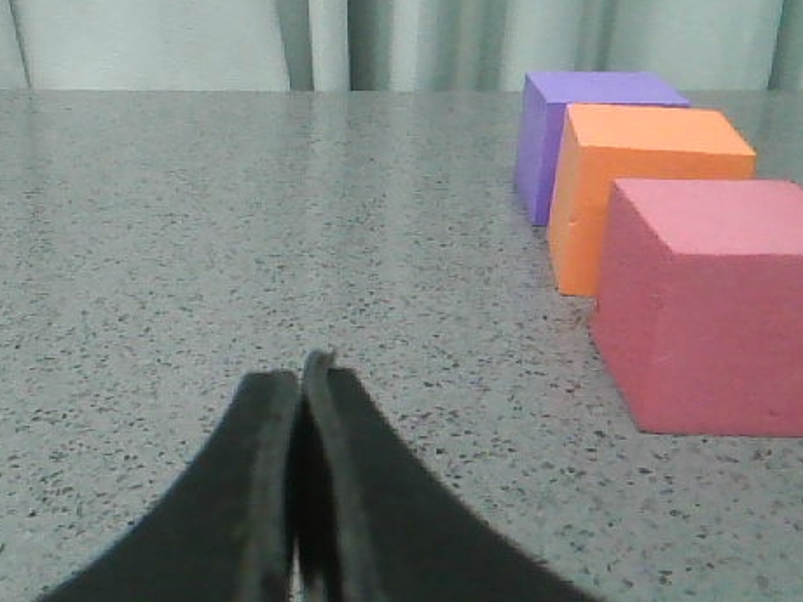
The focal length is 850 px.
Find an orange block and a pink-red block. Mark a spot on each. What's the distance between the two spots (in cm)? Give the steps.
Orange block: at (611, 140), depth ≈ 31.8 cm
Pink-red block: at (723, 318), depth ≈ 23.6 cm
Offset across the image ≈ 5.7 cm
Depth offset = 31.8 - 23.6 = 8.2 cm
Straight-line distance = √(offset across the image² + depth offset²) = √(5.7² + 8.2²) = 10.0 cm
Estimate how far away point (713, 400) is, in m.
0.247
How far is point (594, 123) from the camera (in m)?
0.339
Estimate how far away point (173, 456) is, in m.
0.247
